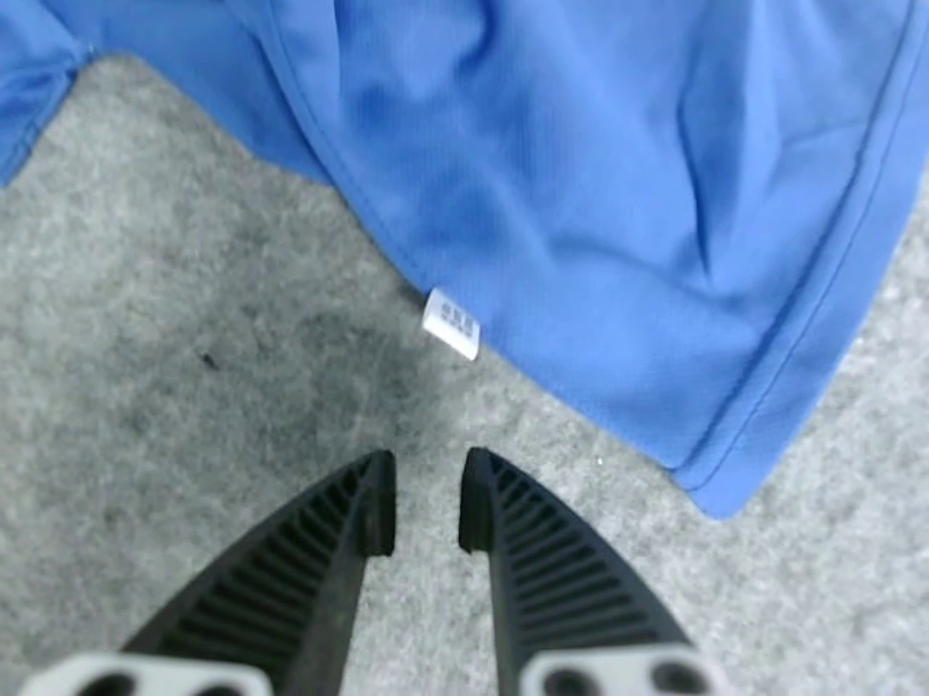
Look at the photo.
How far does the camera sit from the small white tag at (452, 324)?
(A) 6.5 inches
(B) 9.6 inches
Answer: A
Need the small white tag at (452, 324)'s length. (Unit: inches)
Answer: 0.7 inches
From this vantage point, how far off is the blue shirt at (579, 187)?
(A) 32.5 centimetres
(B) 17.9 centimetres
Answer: B
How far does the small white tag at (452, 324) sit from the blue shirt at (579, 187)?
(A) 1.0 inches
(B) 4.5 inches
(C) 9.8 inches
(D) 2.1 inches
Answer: D
